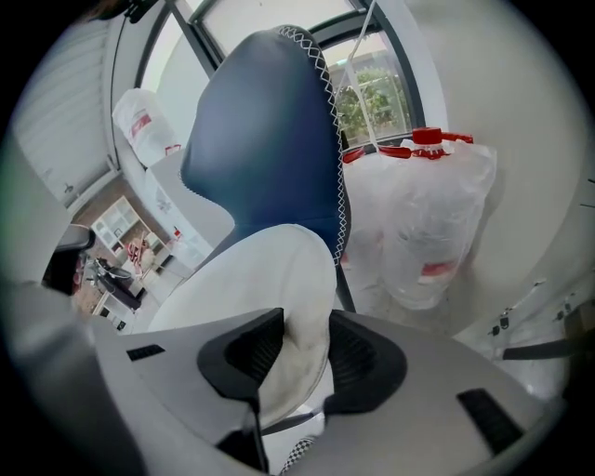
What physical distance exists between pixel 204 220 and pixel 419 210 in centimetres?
85.7

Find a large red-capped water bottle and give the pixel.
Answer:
(431, 223)

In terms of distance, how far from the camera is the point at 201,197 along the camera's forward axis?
633 millimetres

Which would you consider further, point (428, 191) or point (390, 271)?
point (390, 271)

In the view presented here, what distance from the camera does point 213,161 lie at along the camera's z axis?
28.0 centimetres

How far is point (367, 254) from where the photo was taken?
452 mm

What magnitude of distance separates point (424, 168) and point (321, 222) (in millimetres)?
245

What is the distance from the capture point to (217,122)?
20.8 centimetres

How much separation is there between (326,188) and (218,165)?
0.841ft

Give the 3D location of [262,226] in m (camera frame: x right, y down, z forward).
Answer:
(-0.100, -0.035, 0.370)

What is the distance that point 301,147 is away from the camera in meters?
0.170

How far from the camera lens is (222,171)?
0.285 meters

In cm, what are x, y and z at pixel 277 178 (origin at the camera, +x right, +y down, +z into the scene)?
(-3.8, -10.5, 22.8)

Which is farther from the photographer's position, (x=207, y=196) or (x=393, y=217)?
(x=207, y=196)

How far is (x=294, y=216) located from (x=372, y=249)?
30.2 cm

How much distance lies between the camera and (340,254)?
7.42 inches

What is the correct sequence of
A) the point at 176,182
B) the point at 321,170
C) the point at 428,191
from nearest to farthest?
the point at 321,170 → the point at 428,191 → the point at 176,182

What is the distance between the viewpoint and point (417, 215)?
0.828 ft
